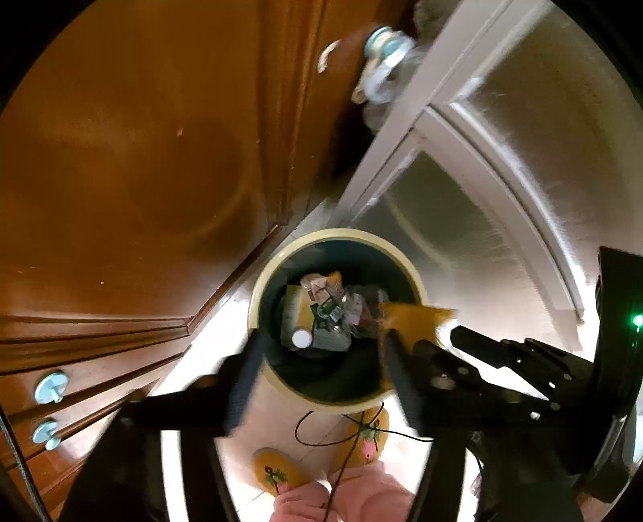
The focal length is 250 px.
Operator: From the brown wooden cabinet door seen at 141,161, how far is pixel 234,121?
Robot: approx. 2.4 inches
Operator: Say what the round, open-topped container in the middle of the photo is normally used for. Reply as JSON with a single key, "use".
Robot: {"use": "holding rubbish"}
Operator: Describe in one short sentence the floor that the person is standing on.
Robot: The person is standing on a pale, shiny floor.
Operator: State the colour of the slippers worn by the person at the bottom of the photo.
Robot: Yellow
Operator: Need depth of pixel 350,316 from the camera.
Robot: approx. 17.6 inches
